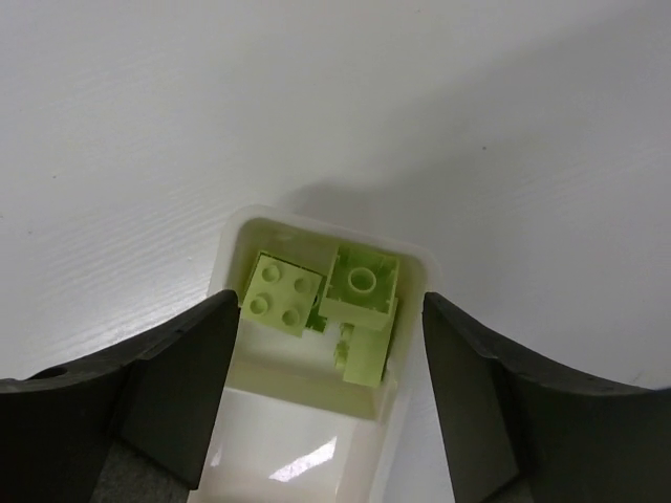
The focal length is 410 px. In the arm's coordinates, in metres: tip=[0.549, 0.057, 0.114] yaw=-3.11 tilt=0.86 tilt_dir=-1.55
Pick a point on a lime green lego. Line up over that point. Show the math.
Lime green lego: at (362, 280)
Where the gripper would land: (331, 290)
Gap right in the image ≈ 0.013 m
Gap up in the image ≈ 0.004 m
Image right, in the arm's axes = (cos(yaw), sin(yaw)) = (cos(-3.11), sin(-3.11)) = (-1.000, -0.032)
Image up, in the arm's axes = (-sin(yaw), cos(yaw)) = (0.032, -1.000)
Move = gap right × image right + gap up × image up = 0.013 × (-1.000, -0.032) + 0.004 × (0.032, -1.000) = (-0.013, -0.004) m
New position = tip + move = (0.549, 0.057) + (-0.013, -0.004) = (0.536, 0.053) m
Length of the move = √((-0.013)² + (-0.004)²) = 0.014 m
Lined up before moving (within 0.02 m)? 0.014 < 0.02, so yes
